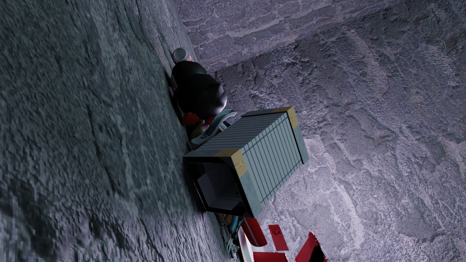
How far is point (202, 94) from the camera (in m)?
0.832
